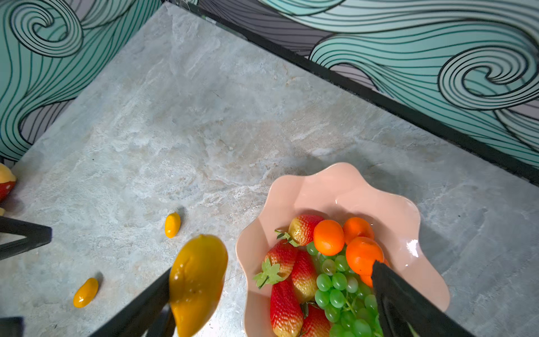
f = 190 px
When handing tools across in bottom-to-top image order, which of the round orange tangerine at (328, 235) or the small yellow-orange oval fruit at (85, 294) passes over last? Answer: the round orange tangerine
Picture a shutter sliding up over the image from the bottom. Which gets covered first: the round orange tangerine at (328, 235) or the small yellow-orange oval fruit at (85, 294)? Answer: the small yellow-orange oval fruit
